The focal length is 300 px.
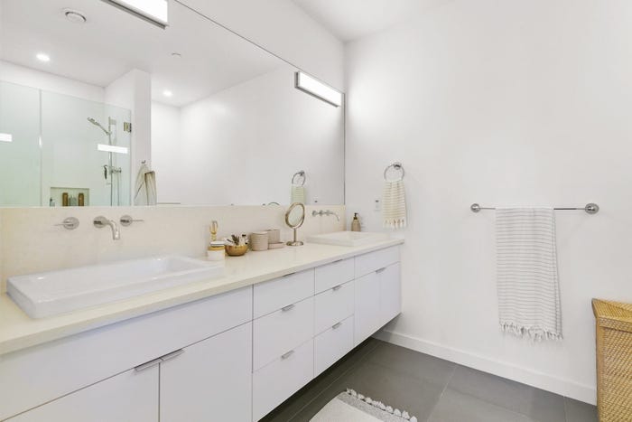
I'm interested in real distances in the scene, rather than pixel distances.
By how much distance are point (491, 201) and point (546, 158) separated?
393mm

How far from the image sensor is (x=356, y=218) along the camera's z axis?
8.72ft

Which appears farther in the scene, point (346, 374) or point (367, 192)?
point (367, 192)

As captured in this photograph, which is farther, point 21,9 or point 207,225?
point 207,225

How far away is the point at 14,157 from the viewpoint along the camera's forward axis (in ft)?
3.49

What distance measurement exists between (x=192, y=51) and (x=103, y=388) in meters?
1.59

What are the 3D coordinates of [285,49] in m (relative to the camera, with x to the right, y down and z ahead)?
(-0.22, -1.17, 2.16)

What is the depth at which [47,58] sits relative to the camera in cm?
116

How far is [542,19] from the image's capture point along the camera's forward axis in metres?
1.86

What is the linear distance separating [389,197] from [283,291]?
1349 millimetres

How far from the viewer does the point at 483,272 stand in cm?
208

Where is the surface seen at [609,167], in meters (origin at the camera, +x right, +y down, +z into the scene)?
(1.65, -0.24, 1.68)

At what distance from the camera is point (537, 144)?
1.88m

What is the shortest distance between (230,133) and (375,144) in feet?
4.14

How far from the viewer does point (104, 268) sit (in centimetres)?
121

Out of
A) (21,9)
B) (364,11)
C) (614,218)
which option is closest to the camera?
(21,9)

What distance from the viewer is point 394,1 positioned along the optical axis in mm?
2178

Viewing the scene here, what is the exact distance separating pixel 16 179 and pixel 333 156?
2.04 meters

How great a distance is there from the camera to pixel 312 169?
2.48 m

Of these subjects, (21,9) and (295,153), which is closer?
(21,9)

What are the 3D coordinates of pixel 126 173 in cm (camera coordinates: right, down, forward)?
(-86, -17, 136)

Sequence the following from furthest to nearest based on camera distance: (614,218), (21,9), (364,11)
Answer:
(364,11), (614,218), (21,9)

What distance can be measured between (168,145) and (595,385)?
8.94 ft
